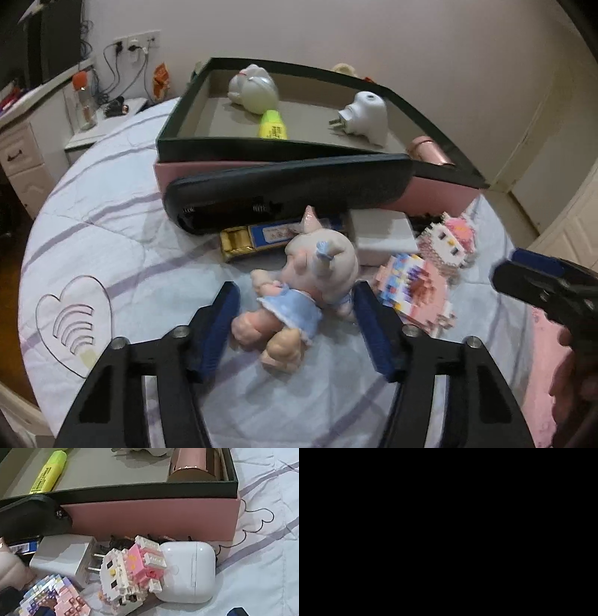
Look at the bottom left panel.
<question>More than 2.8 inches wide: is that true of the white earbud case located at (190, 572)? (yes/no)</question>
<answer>No.</answer>
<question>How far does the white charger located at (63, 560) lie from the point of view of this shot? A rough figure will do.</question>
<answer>7 inches.</answer>
